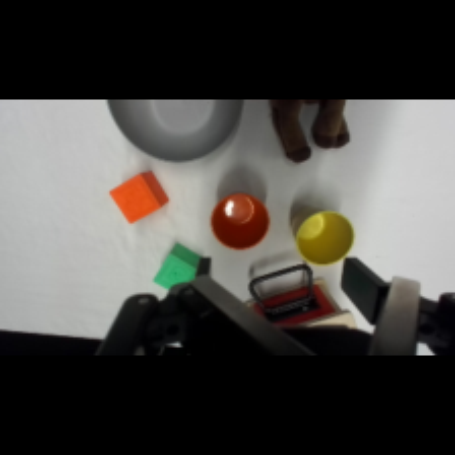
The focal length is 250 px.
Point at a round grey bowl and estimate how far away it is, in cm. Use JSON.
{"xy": [169, 131], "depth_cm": 37.0}
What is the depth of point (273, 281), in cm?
44.1
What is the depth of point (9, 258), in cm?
43.6
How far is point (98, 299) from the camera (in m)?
0.457
